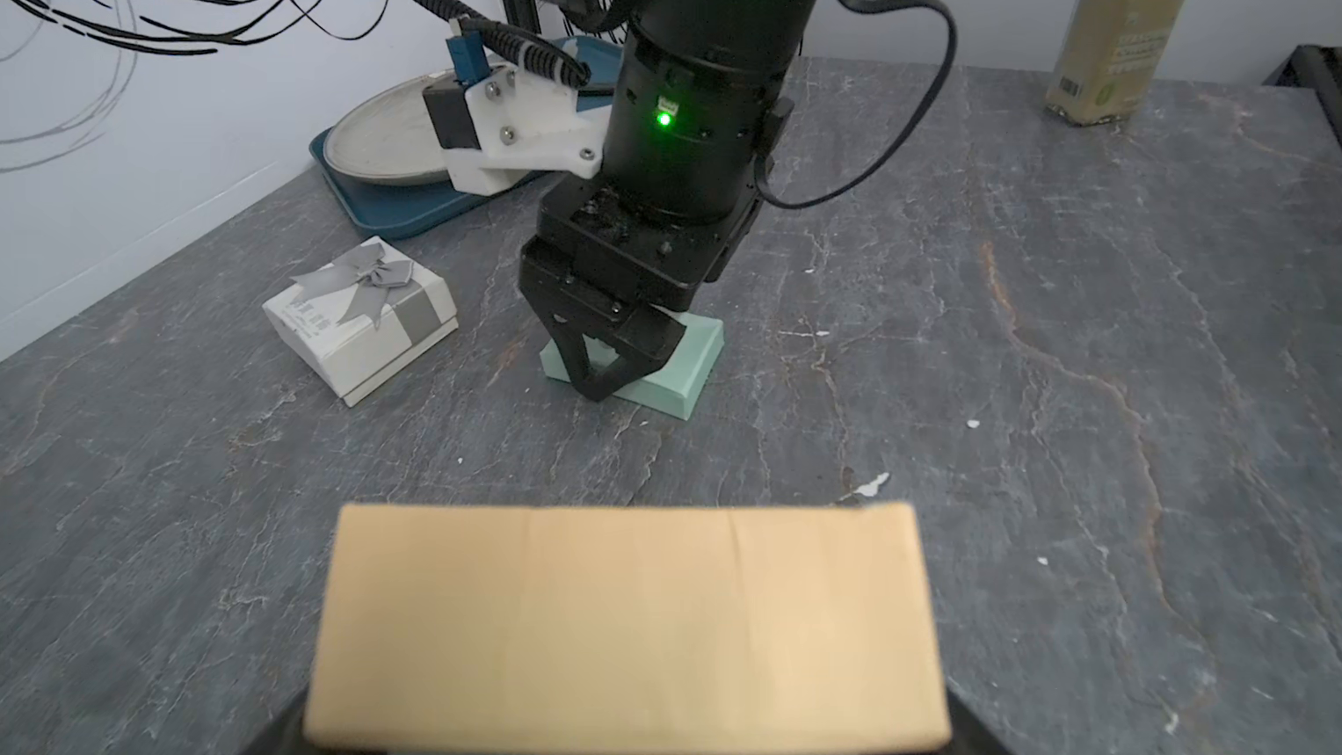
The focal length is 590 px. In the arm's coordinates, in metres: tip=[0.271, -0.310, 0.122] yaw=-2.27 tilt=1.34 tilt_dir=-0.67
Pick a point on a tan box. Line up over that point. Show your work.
Tan box: at (625, 620)
Where the gripper would land: (628, 645)
Gap right in the picture ≈ 0.004 m
Gap up in the picture ≈ -0.007 m (measured parallel to the ground, though from here the point appears above the landing spot)
Picture right, in the arm's axes = (cos(yaw), sin(yaw)) = (cos(-2.27), sin(-2.27)) = (-0.644, -0.765)
Picture up, in the arm's axes = (-sin(yaw), cos(yaw)) = (0.765, -0.644)
Move = gap right · picture right + gap up · picture up = 0.004 · (-0.644, -0.765) + (-0.007) · (0.765, -0.644) = (-0.008, 0.001) m
Goal = tip + move = (0.271, -0.310) + (-0.008, 0.001) = (0.263, -0.309) m
Length of the move = √((-0.008)² + 0.001²) = 0.008 m
Already lined up (within 0.02 m)? 0.008 < 0.02, so yes
